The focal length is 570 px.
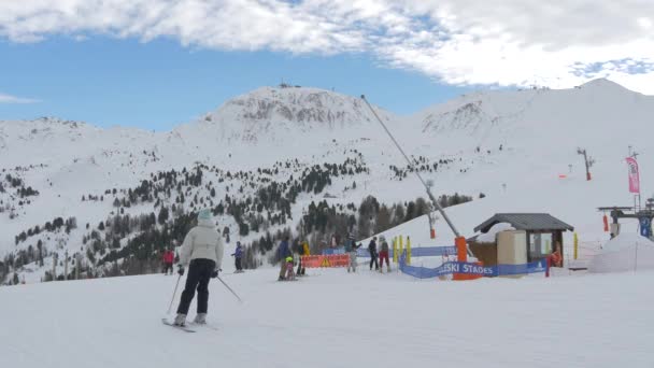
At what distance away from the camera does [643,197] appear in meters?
63.8

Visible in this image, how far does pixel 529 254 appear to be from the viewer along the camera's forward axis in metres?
25.5

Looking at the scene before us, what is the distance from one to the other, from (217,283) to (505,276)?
33.2ft

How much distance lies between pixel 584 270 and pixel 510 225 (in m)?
4.14

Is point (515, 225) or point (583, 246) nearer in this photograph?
point (515, 225)

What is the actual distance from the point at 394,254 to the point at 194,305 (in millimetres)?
21861

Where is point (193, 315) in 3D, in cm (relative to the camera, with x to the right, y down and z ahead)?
(-242, 238, 1038)

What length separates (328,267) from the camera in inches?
1309

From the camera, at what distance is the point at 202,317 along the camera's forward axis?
900 cm

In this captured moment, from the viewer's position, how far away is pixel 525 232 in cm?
2520

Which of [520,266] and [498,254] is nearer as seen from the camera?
[520,266]

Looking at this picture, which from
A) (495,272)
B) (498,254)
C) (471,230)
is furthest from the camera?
(471,230)

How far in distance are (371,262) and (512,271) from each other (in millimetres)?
8348

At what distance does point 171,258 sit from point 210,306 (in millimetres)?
18164

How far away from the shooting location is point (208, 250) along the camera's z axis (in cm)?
895

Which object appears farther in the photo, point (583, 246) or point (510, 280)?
point (583, 246)

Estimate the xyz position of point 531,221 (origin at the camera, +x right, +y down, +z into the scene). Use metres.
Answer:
(9.47, 1.71, 26.52)

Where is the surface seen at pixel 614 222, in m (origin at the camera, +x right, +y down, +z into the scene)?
(16.53, 2.19, 32.97)

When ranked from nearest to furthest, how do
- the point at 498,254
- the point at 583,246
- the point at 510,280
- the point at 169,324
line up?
1. the point at 169,324
2. the point at 510,280
3. the point at 498,254
4. the point at 583,246

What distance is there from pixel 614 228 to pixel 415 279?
14.3m

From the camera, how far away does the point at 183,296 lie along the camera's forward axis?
872 centimetres

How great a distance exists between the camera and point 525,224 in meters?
25.8

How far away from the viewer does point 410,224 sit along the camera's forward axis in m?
68.4
